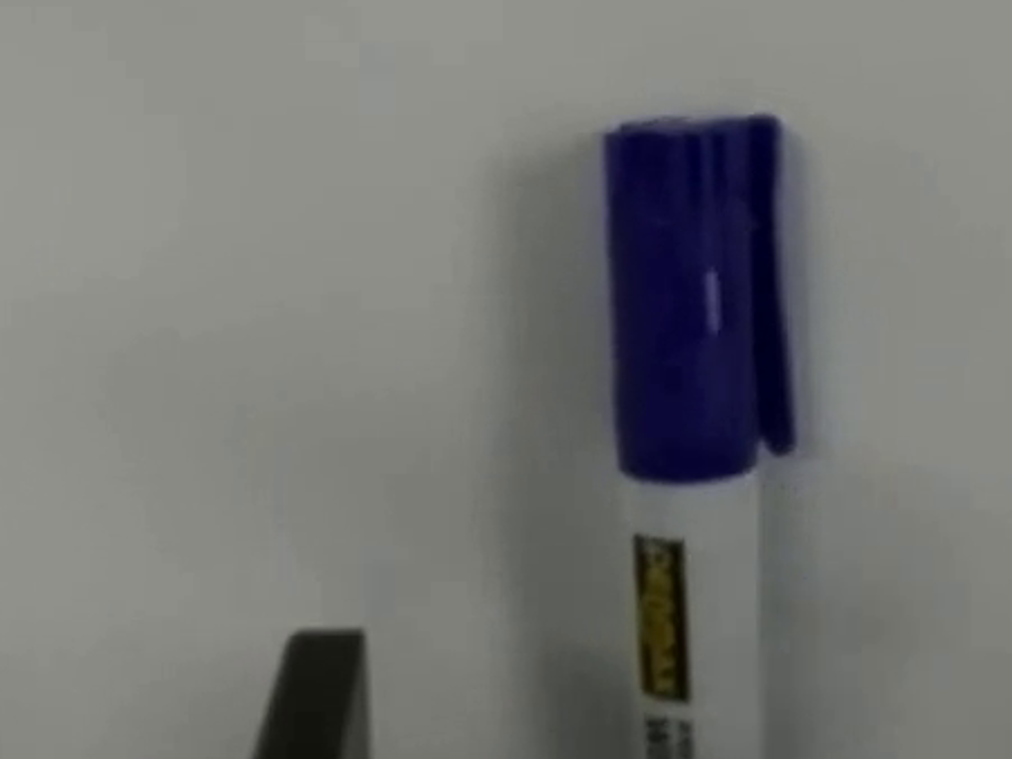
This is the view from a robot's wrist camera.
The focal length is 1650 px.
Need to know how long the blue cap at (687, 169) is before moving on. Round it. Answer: about 4cm
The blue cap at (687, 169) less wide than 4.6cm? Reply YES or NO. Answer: YES
